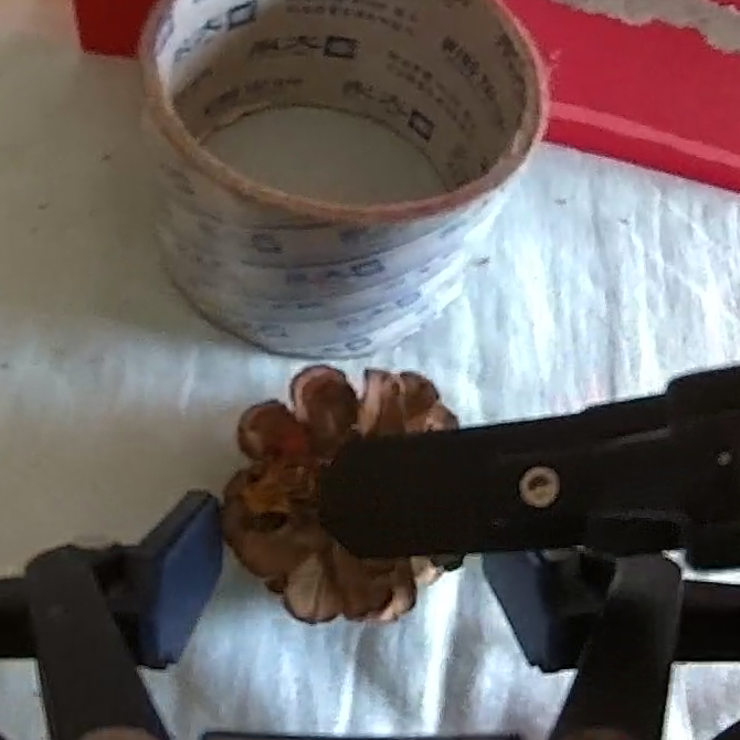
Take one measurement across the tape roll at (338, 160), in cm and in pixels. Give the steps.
True size ≈ 7.6 cm
Opposite edges: (158, 161), (543, 129)
Size in the image = √((543 - 158)² + (161 - 129)²) = 386 px
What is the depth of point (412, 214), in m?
0.145
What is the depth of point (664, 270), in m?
0.222
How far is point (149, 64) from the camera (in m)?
0.149
